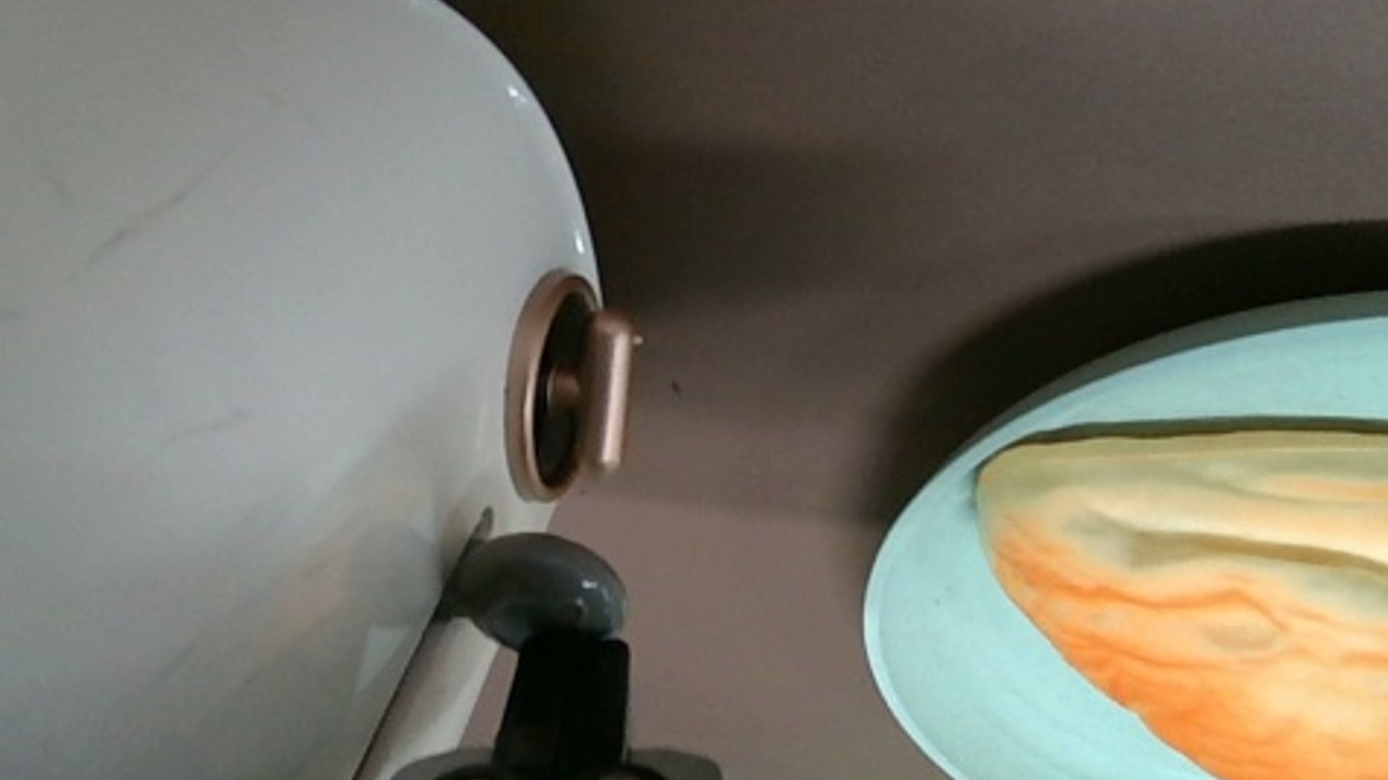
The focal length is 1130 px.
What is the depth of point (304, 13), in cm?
16.9
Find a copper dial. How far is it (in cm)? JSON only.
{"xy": [577, 391], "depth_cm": 18.9}
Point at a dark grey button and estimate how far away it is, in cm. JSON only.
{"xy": [533, 589], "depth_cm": 15.2}
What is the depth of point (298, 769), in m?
0.125
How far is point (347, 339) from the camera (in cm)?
14.2
